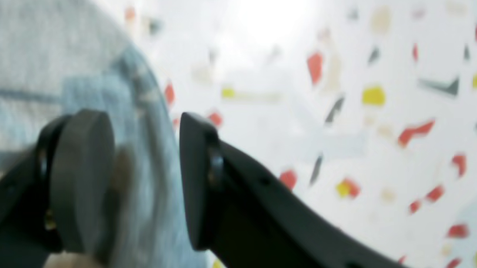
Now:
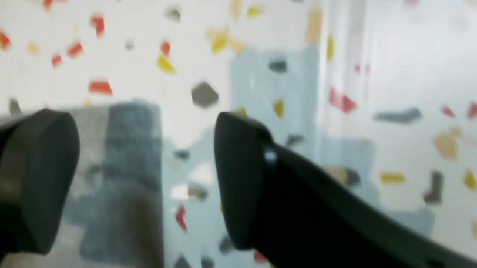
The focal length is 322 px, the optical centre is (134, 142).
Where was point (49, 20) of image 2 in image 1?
out of view
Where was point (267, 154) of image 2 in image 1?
on the gripper
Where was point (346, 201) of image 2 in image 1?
on the gripper
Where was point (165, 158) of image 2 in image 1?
out of view
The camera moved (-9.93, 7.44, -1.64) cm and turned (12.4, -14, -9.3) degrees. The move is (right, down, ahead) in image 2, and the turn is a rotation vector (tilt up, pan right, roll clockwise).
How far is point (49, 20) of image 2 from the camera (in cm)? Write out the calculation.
Same point in image 1: out of view, so can't triangulate
Estimated depth ≈ 19.2 cm
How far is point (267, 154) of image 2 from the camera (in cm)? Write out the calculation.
Same point in image 1: it moves with the camera, so can't triangulate
Estimated depth ≈ 7.9 cm
